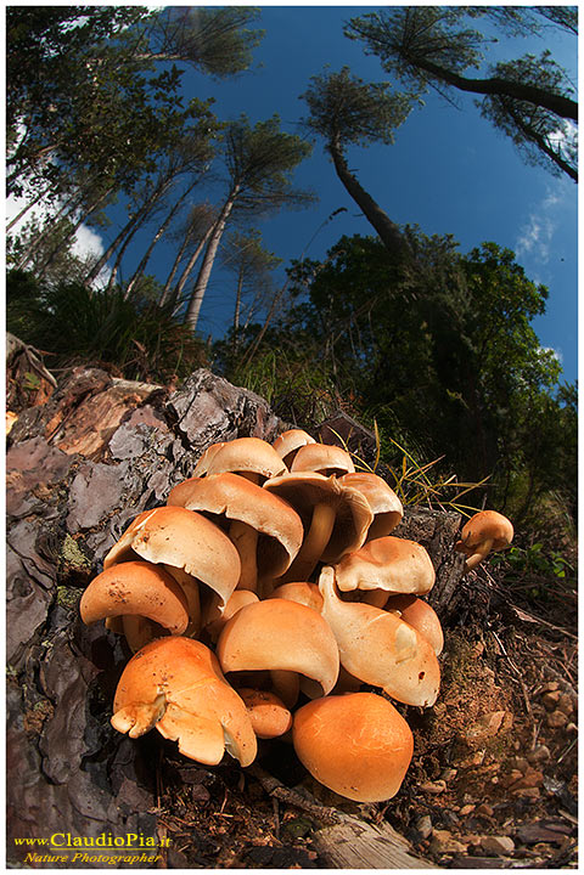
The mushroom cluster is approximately 5.6 inches in width.
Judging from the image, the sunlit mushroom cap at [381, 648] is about 2.6 inches long.
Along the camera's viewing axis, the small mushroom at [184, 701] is 7.7 inches out.
